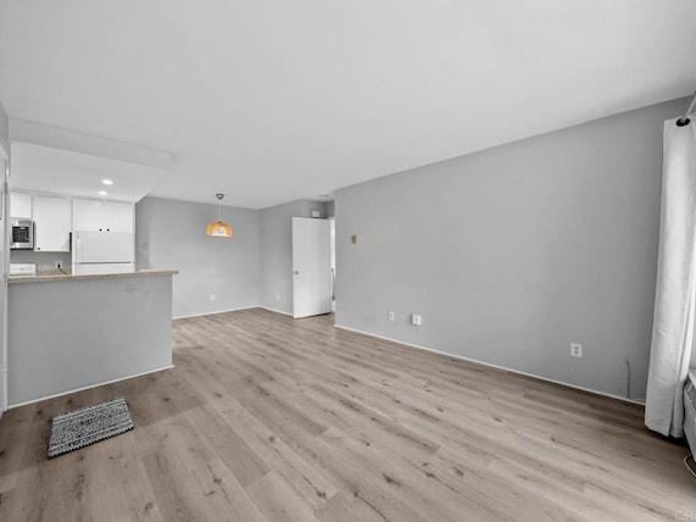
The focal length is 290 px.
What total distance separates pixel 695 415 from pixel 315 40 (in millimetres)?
3109

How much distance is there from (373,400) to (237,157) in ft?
10.2

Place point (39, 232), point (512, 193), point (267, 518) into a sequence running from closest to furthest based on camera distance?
point (267, 518)
point (512, 193)
point (39, 232)

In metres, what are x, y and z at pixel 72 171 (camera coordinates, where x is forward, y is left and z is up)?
(3.33, 3.29, 1.06)

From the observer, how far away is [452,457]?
190cm

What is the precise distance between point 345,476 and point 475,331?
8.03ft

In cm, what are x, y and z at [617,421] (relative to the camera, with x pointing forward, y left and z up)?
(237, -204, -122)

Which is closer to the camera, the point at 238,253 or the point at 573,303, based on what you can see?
the point at 573,303

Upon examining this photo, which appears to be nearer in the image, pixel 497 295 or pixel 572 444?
pixel 572 444

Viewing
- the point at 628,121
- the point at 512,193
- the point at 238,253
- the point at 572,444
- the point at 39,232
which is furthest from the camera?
the point at 238,253

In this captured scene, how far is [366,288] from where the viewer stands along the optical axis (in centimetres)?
479

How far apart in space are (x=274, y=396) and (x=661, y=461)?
2693mm

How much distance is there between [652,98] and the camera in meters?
2.46

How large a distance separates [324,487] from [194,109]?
2.86m

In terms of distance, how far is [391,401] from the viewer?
2.61 m

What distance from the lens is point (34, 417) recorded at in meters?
2.24

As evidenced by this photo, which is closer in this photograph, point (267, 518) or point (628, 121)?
point (267, 518)

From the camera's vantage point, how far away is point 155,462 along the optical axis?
69.7 inches

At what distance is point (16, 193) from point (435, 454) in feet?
20.6

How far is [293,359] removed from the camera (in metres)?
3.64

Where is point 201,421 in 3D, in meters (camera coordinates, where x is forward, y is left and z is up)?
(2.24, 1.15, -1.25)

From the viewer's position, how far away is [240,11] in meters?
1.45

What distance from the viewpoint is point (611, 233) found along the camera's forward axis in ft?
8.98
